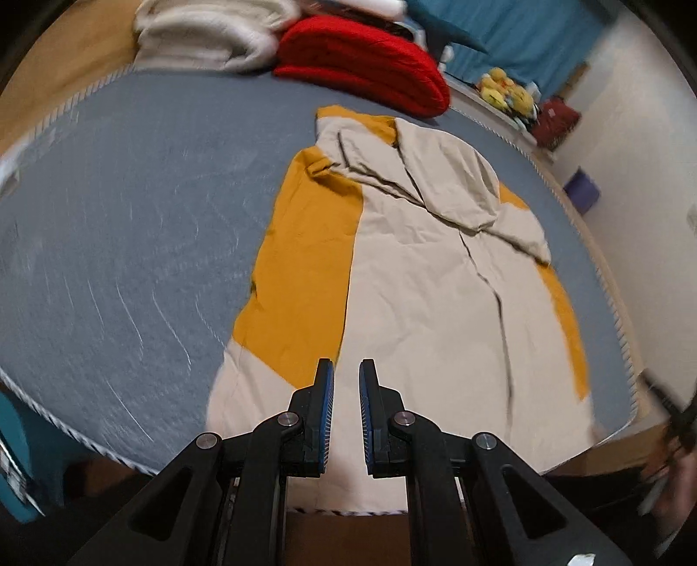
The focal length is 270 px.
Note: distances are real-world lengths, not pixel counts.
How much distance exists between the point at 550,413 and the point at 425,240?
12.05 inches

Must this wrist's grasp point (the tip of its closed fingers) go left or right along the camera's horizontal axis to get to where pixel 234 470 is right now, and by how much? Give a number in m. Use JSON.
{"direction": "left", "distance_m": 0.032}

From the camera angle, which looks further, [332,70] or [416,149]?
[332,70]

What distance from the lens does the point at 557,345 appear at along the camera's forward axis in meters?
0.340

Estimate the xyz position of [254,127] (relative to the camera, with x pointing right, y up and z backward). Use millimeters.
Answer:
(-167, 301, -395)

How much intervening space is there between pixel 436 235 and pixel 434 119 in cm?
73.9

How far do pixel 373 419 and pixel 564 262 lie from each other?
2.625ft

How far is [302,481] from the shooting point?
167 millimetres

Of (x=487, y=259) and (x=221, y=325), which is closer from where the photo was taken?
(x=221, y=325)

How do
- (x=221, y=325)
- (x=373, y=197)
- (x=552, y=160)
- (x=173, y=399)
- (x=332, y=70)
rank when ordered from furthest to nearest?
1. (x=552, y=160)
2. (x=332, y=70)
3. (x=373, y=197)
4. (x=221, y=325)
5. (x=173, y=399)

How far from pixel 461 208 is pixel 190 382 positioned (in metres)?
0.476

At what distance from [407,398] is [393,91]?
86.3cm

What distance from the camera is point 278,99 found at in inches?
19.64

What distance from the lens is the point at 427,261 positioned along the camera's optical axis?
0.322 meters

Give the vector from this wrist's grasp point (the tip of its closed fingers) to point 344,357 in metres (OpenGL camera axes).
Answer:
(-0.001, -0.019, -0.096)

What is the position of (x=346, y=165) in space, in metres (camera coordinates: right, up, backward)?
(-0.001, 0.192, -0.366)

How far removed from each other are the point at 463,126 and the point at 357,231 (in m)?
1.031

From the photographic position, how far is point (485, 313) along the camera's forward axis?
0.306 metres

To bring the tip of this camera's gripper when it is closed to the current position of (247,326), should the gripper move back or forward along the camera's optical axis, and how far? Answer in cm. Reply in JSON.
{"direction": "forward", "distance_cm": 7.0}

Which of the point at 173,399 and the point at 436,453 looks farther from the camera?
the point at 173,399

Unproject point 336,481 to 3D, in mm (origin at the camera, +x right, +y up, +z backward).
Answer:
(-8, -146, -173)

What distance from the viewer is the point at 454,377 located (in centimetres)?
24.9

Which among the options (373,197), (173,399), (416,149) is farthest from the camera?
(416,149)

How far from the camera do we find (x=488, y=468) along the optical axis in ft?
0.172

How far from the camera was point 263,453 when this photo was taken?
0.199ft

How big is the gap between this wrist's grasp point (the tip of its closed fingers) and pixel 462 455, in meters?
0.076

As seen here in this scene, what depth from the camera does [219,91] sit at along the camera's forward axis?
0.457 meters
